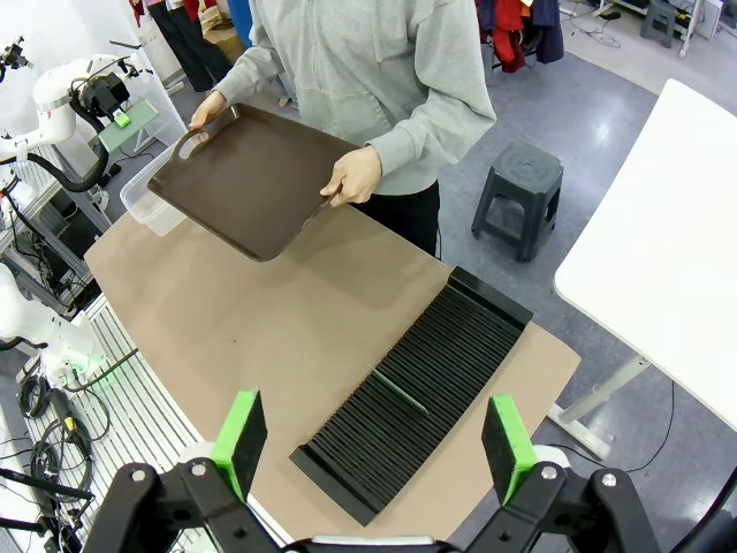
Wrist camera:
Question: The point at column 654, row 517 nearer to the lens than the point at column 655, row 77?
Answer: Yes.

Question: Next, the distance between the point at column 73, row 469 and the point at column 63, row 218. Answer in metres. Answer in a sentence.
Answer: The point at column 63, row 218 lies at a distance from the point at column 73, row 469 of about 2.0 metres.

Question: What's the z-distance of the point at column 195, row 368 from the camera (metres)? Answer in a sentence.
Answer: The point at column 195, row 368 appears at a camera distance of 0.8 metres.

